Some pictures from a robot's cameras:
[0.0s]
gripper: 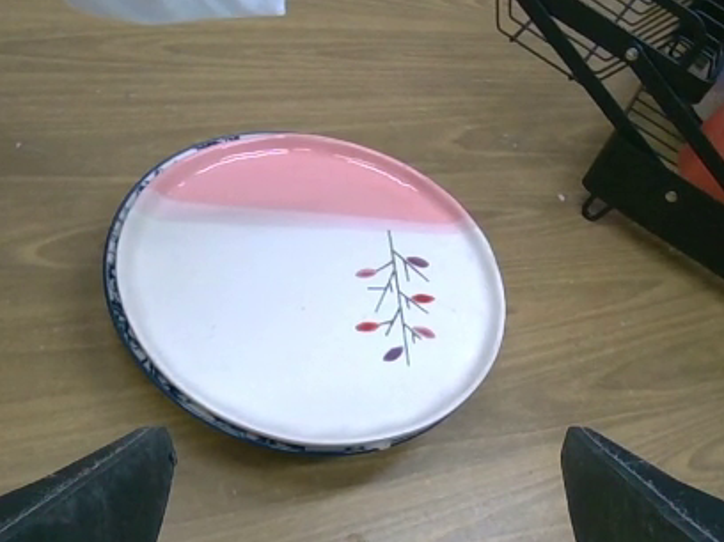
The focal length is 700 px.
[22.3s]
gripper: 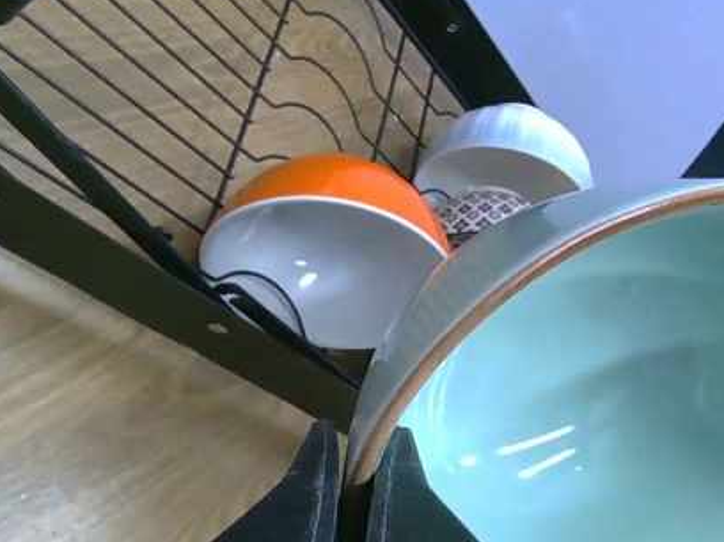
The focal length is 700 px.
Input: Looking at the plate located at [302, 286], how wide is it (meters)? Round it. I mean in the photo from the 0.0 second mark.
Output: Somewhere near 0.21 meters.
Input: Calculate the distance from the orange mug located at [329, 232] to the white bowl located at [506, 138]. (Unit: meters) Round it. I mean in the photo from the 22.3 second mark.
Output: approx 0.16 meters
